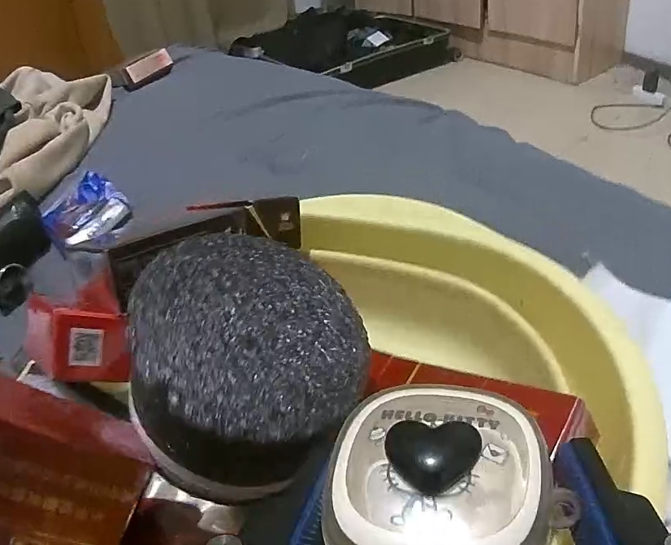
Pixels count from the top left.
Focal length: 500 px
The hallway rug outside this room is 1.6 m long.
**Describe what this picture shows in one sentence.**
A yellow basin with boxes in and around it sits on a grey-covered bed, with a speckled dark round object and a Hello Kitty case in front and an open suitcase on the floor behind.

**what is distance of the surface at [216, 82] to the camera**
Maybe 519 millimeters.

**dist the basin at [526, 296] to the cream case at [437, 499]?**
About 116 millimeters apart.

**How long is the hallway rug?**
1.6 m

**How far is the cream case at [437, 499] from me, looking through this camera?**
Roughly 91 millimeters.

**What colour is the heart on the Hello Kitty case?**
Black

